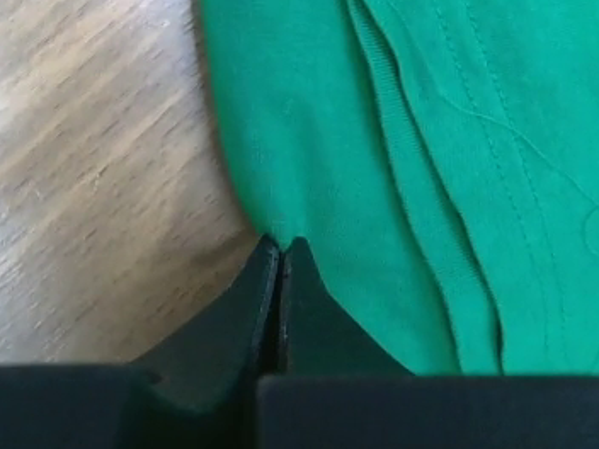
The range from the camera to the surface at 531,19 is 5.8 inches.
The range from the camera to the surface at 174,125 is 5.5 inches.
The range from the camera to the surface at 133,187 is 5.5 inches.
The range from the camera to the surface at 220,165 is 5.7 inches.
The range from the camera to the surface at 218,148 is 5.7 inches.
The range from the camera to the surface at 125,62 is 5.3 inches.
